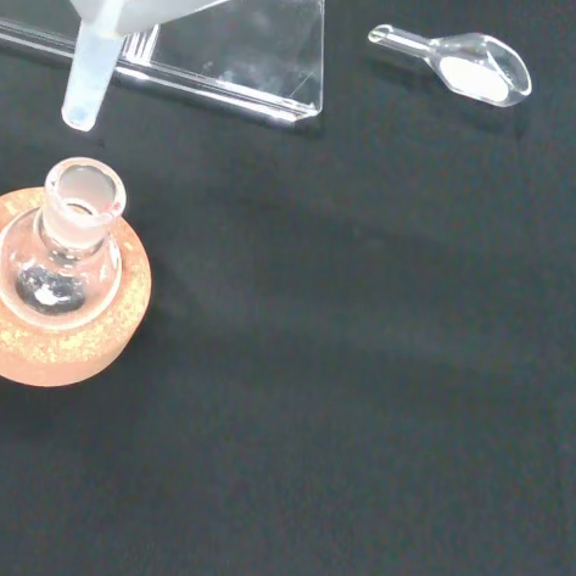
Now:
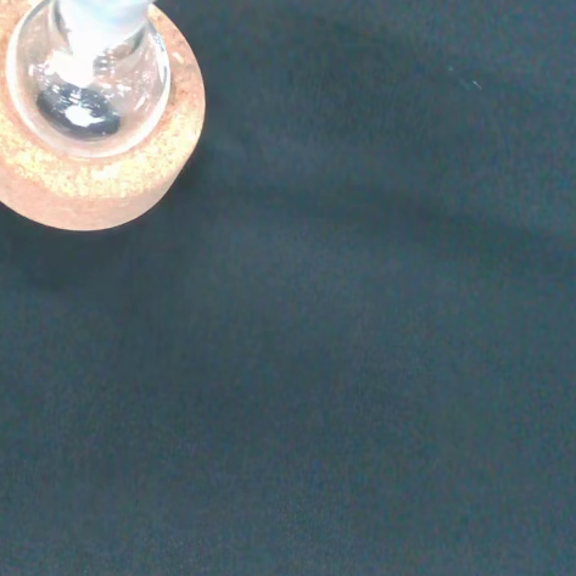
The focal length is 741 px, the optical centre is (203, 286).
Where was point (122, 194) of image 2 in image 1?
[84, 358]
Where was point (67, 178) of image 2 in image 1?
[40, 349]
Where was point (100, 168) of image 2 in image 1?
[67, 339]
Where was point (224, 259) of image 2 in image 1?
[173, 403]
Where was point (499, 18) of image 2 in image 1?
[394, 188]
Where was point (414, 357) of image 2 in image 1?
[337, 478]
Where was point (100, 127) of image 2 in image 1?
[67, 305]
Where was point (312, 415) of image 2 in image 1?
[252, 534]
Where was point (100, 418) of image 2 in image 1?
[71, 547]
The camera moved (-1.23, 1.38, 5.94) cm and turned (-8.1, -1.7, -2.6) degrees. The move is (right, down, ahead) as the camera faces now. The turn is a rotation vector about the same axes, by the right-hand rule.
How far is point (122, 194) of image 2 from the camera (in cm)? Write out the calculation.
In image 1: (84, 358)
Lens distortion: small
With the camera's turn undone = (84, 358) rotated by (8.1, 1.7, 2.6) degrees = (106, 248)
Shift in y = 248 - 194 = 54 px
Pixels from centre = 248 - 286 = -38 px
Depth = (focal length * move down - pixels from centre * move ahead) / shift = (741 * 1.38 - (-38) * 5.94) / 54 = (1022.58 - (-225.72)) / 54 = 1248.3 / 54 = 23.1 cm
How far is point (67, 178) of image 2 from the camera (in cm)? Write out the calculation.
In image 1: (40, 349)
Lens distortion: small
With the camera's turn undone = (40, 349) rotated by (8.1, 1.7, 2.6) degrees = (63, 237)
Shift in y = 237 - 178 = 59 px
Pixels from centre = 237 - 286 = -49 px
Depth = (focal length * move down - pixels from centre * move ahead) / shift = (741 * 1.38 - (-49) * 5.94) / 59 = (1022.58 - (-291.06)) / 59 = 1313.64 / 59 = 22.3 cm
